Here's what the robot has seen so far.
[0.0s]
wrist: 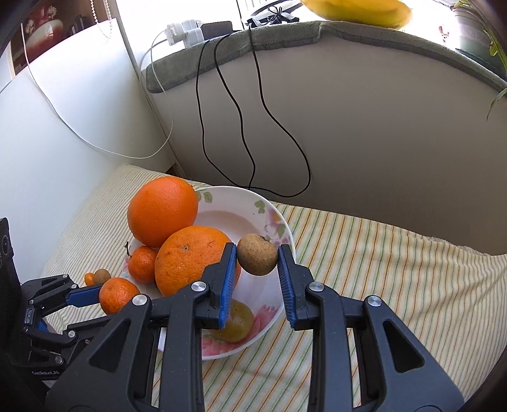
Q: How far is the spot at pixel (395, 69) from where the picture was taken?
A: approximately 15.9 cm
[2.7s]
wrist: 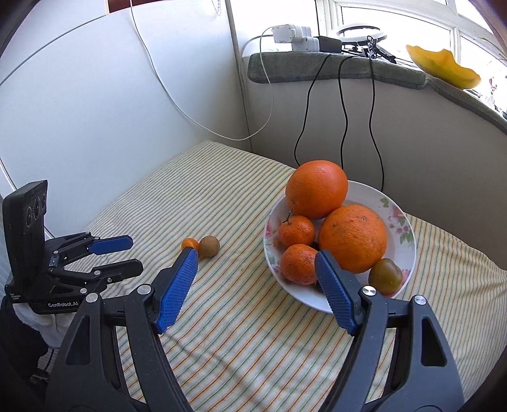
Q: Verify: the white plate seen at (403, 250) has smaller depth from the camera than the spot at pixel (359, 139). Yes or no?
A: yes
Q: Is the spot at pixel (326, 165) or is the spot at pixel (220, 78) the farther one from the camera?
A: the spot at pixel (220, 78)
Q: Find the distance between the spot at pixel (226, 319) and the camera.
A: approximately 17.1 cm
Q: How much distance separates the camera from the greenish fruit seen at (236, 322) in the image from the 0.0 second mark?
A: approximately 10.6 cm
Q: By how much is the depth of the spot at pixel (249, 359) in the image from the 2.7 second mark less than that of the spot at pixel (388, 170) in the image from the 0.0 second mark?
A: 13.6 cm
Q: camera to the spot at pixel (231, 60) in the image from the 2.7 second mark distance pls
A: approximately 42.9 cm
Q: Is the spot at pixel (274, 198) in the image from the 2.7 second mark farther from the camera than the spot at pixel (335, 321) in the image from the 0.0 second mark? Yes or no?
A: yes
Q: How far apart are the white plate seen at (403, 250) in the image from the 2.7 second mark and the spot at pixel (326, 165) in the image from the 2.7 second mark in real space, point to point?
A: approximately 13.2 cm
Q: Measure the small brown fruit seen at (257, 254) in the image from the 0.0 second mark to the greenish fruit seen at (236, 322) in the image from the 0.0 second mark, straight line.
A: approximately 4.8 cm
